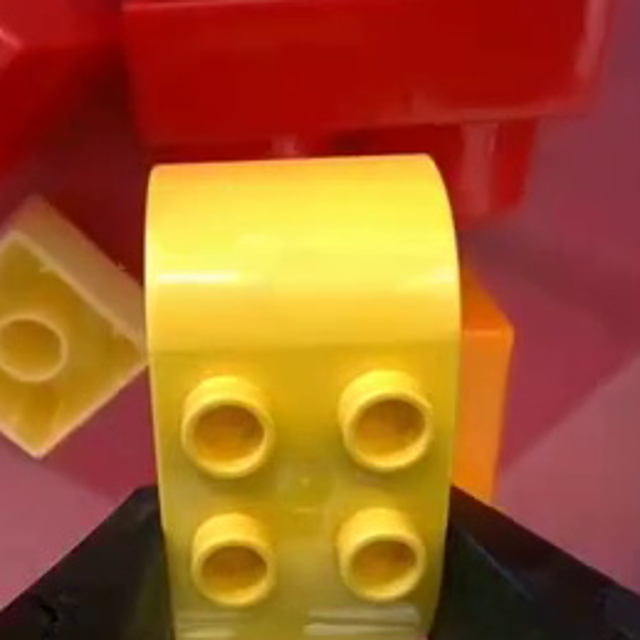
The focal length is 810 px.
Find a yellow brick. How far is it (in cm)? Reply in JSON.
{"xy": [300, 250], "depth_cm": 8.1}
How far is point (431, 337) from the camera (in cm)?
8.1
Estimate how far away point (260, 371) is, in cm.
8.2
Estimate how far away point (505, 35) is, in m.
0.10
